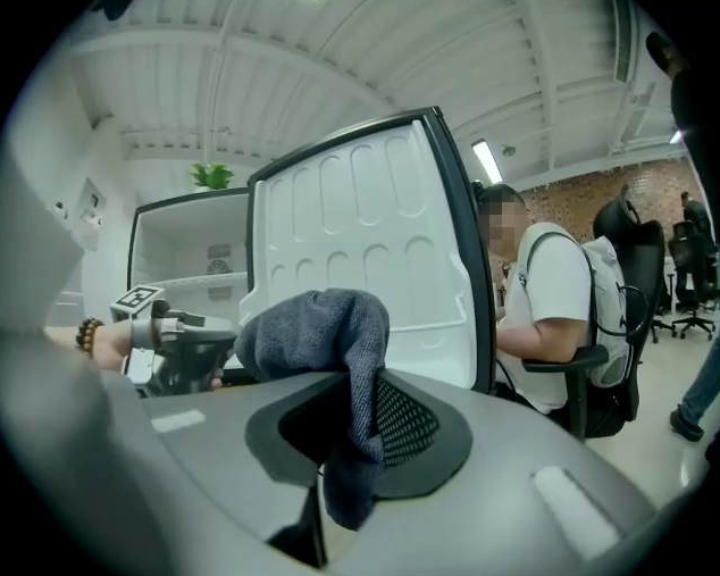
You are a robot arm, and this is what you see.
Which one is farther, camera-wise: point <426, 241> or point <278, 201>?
That's point <278, 201>.

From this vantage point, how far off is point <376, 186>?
Looks like 235 mm.

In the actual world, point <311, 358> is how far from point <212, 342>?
Somewhere around 191 mm.

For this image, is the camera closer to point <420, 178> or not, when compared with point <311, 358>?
No.

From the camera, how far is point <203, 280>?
I'd say 359 mm.

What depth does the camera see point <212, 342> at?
It's roughly 183 mm from the lens.

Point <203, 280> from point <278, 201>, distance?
Somewhere around 296 mm.

